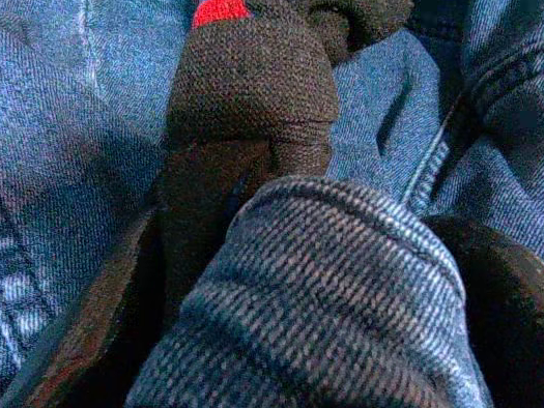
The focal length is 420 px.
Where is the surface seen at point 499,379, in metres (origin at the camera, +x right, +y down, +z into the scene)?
(0.038, 0.029, 0.070)

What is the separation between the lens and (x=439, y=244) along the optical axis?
63 mm

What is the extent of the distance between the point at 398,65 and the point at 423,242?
91 mm

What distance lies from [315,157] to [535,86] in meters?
0.065

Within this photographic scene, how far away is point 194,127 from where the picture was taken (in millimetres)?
83

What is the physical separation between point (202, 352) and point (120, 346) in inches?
0.59

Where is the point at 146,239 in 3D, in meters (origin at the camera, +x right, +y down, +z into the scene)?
(-0.022, 0.006, 0.072)

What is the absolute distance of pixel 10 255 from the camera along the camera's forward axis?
0.084m

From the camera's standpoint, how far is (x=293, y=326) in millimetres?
53

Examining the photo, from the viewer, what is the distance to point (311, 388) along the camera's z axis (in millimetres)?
51

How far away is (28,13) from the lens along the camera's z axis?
0.367 ft

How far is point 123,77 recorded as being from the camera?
0.375 ft

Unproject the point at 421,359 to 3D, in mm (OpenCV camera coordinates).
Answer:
(20, 21, 56)

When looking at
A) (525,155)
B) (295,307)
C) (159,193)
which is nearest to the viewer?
(295,307)

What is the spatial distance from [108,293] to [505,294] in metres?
0.063

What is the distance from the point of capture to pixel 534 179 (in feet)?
0.326

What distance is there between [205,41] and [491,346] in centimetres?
7.8

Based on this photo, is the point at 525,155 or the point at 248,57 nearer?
the point at 248,57

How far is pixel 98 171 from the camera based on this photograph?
9.8 centimetres

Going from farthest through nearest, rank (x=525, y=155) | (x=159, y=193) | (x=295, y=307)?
(x=525, y=155) > (x=159, y=193) > (x=295, y=307)

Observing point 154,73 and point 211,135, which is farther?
point 154,73
